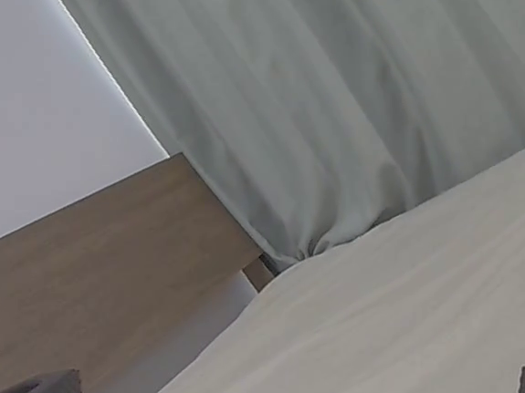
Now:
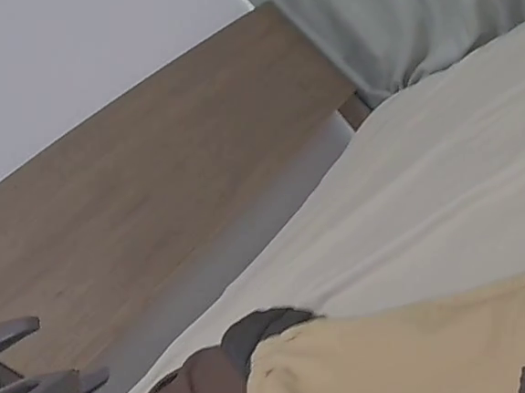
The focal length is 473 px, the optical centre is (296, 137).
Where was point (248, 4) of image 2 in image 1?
[164, 151]
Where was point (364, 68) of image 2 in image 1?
[270, 233]
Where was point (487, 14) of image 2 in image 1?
[391, 187]
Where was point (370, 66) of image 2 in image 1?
[276, 230]
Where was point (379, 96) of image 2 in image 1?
[284, 262]
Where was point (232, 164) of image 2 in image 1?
[110, 323]
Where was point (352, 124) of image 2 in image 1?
[256, 287]
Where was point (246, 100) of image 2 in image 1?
[138, 256]
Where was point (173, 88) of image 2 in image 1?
[61, 235]
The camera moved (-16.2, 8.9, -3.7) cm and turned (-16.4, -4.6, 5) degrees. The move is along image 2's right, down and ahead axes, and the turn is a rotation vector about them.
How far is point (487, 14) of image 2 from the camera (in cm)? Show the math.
Match in image 1: (391, 187)
Lens distortion: too large to triangulate
Depth ~ 109.0 cm
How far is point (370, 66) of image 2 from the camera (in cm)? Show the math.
Match in image 1: (276, 230)
Lens distortion: small
Corrected for the turn = (276, 230) rotated by (16.4, 4.6, -5) degrees = (316, 93)
Shift in x = 316 - 370 = -54 px
Pixels from centre = 316 - 296 = 20 px
Depth = (focal length * move right - pixels from centre * move ahead) / shift = (473 * (-16.2) - 20 * (-3.7)) / (-54) = (-7662.6 - (-74)) / (-54) = -7588.6 / (-54) = 140.5 cm
